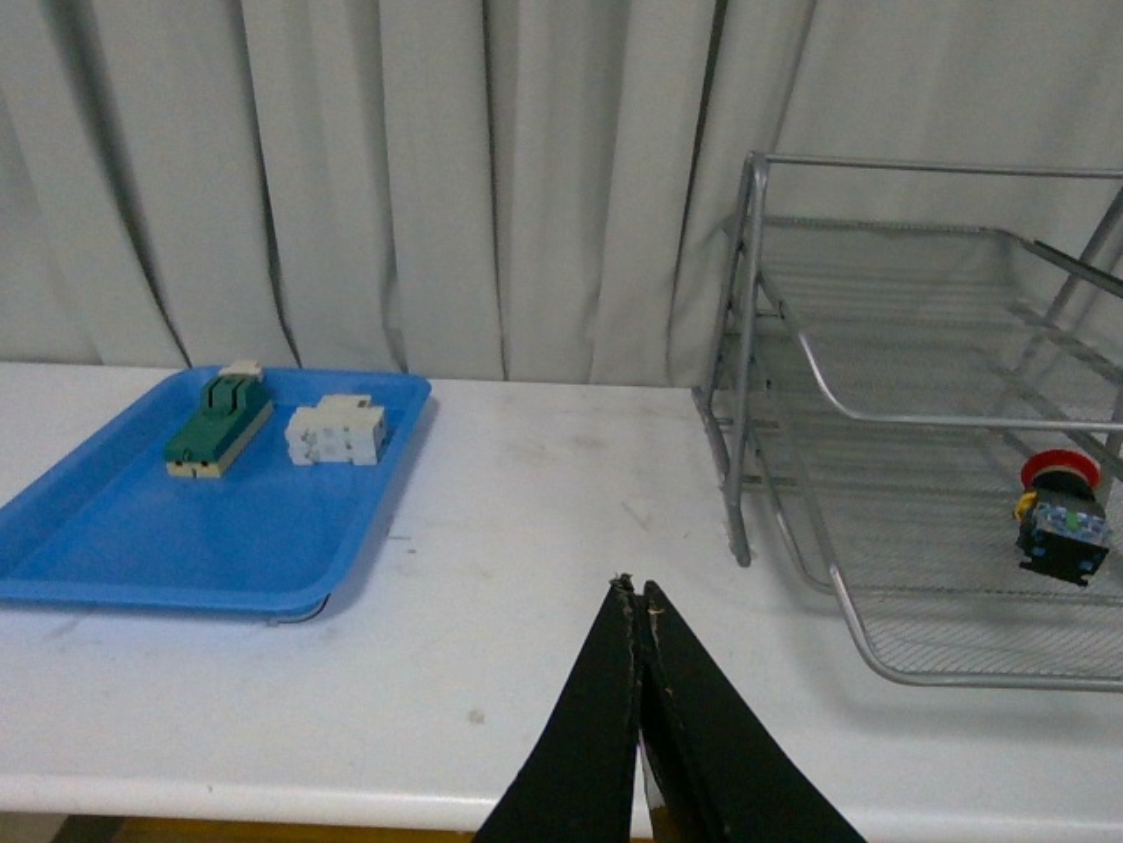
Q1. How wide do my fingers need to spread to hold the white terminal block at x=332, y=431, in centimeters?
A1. about 8.3 cm

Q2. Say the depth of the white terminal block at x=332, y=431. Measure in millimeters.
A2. about 598 mm

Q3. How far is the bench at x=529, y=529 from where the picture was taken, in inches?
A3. about 21.3 in

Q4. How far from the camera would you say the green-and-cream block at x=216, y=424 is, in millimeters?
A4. about 609 mm

